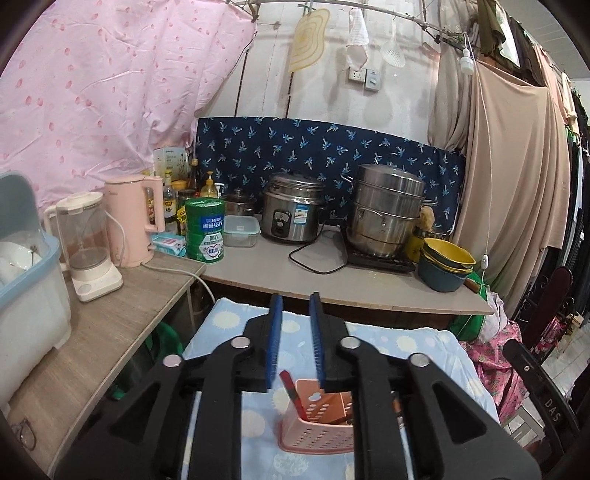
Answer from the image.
- whats closer to the camera the rice cooker near (291,211) or the green tin near (205,229)
Reply in plain English.
- It's the green tin.
- whats closer to the camera the steel steamer pot near (387,214) or the red utensil near (293,395)
Reply in plain English.
- It's the red utensil.
- whats closer to the camera the counter near (334,277) or the blue spotted cloth near (254,417)
Reply in plain English.
- It's the blue spotted cloth.
- whats closer to the camera pixel (269,70) or the pink perforated utensil holder near (317,430)
Reply in plain English.
- It's the pink perforated utensil holder near (317,430).
- whats closer to the camera pixel (332,374) or the side table near (111,318)
Reply in plain English.
- It's pixel (332,374).
- whats closer to the camera pixel (340,95) or pixel (197,297)
Reply in plain English.
- It's pixel (197,297).
- How far is the counter near (334,277) to the red utensil near (293,395)? Reply in plain English.
- About 56.3 centimetres.
